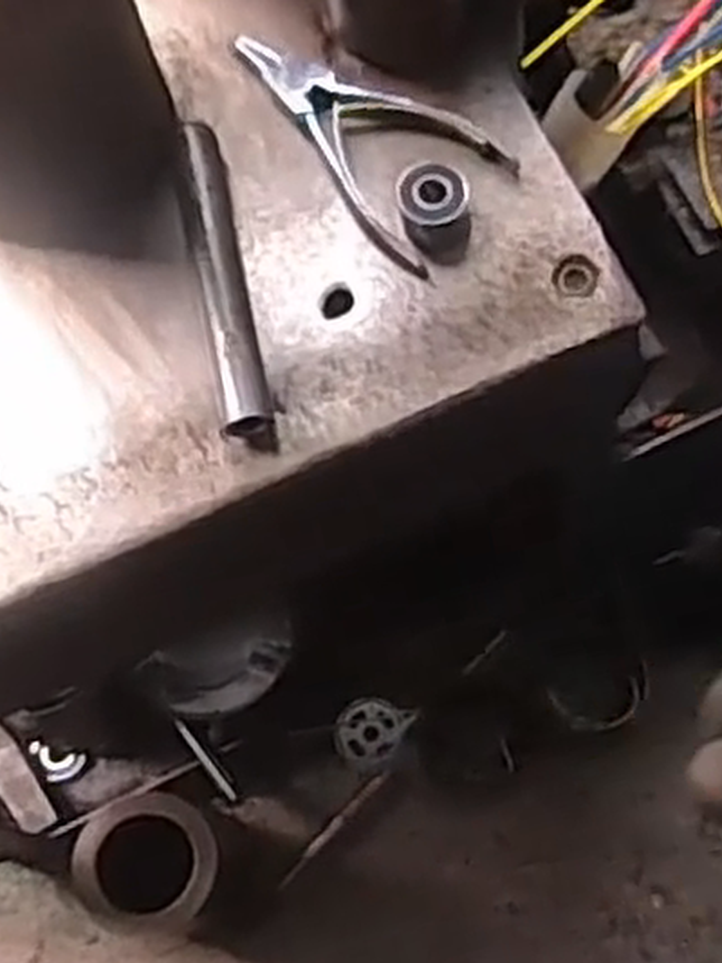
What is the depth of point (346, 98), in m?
0.54
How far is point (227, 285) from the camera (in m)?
0.51
